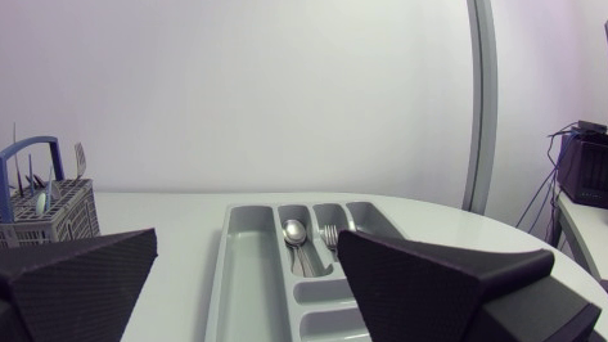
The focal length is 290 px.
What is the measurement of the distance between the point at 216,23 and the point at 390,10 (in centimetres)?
50.7

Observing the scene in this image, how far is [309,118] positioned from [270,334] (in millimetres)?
603

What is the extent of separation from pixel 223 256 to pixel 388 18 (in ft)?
2.550

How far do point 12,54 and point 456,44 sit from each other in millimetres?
1517

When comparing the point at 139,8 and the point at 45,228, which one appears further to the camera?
the point at 139,8

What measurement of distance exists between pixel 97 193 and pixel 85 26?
0.519 meters

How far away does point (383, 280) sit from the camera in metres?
0.073

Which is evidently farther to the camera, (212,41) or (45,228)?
(212,41)

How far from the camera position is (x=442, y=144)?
876 mm

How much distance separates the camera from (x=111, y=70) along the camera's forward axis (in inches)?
25.96

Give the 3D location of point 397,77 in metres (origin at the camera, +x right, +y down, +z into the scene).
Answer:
(0.286, -0.269, 0.806)

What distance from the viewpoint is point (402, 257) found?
0.218 feet

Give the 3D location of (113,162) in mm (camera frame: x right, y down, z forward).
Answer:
(-551, -22, 724)

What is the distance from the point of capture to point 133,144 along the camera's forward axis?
72.3 cm

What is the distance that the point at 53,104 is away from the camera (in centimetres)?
64.0

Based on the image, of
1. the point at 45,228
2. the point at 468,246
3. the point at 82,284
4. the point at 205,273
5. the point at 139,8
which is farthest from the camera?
the point at 139,8

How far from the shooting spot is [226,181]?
0.796m

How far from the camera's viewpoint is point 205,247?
482 millimetres

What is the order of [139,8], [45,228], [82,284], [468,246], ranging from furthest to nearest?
[139,8]
[468,246]
[45,228]
[82,284]

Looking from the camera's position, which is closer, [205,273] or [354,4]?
[205,273]

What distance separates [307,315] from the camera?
0.912ft

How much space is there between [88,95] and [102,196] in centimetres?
30.5

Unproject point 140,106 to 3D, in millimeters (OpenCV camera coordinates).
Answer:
(-446, -181, 703)
